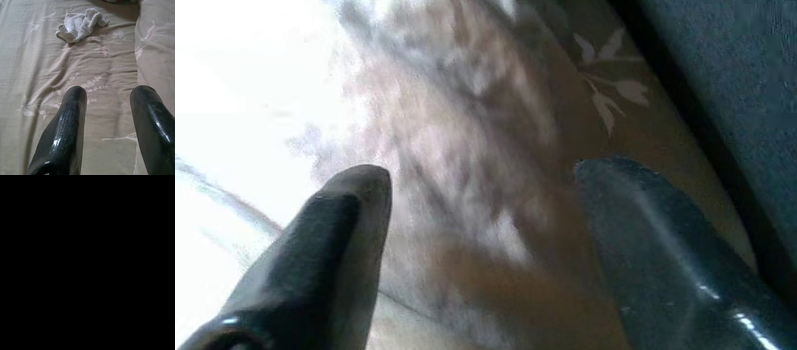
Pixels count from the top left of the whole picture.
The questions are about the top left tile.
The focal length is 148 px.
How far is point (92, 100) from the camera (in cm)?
39.9
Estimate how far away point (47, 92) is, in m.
0.419
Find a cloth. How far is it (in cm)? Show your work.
Location: (80, 25)
Edges: (58, 37), (99, 12)
Size in pixels = sqrt((99 - 58)^2 + (37 - 12)^2) = 48 px
Actual size ≈ 18.0 cm
Distance from the camera = focal length * actual size / size in pixels = 148 * 18.0 / 48 = 55.5 cm
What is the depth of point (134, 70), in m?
0.443
